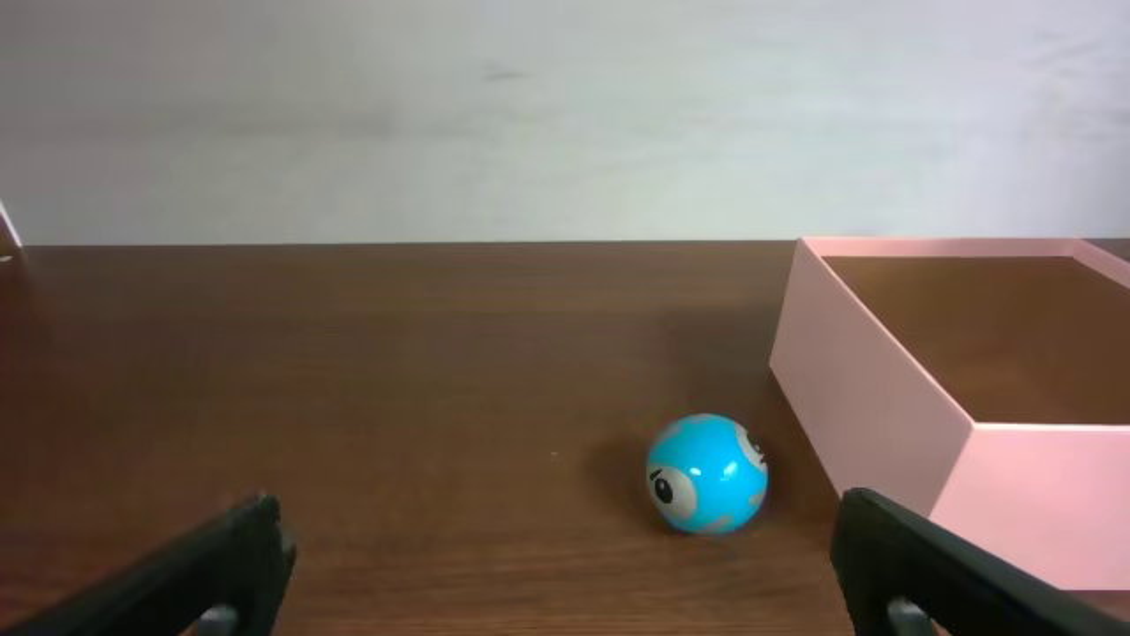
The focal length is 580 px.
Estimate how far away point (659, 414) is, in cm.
37.6
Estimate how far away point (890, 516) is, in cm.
8.1
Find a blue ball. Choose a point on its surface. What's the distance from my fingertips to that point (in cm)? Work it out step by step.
Where the fingertips would meet: at (561, 522), depth ≈ 9.5 cm
Blue ball: at (708, 470), depth ≈ 26.5 cm
Forward = object depth − fingertip depth = 26.5 − 9.5 = 17.0 cm
Right of the fingertips ≈ 6.6 cm
Down from the fingertips ≈ 3.6 cm
Total distance = √(forward² + right² + down²) = √(17.0² + 6.6² + 3.6²) = 18.6 cm
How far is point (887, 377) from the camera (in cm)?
27.1
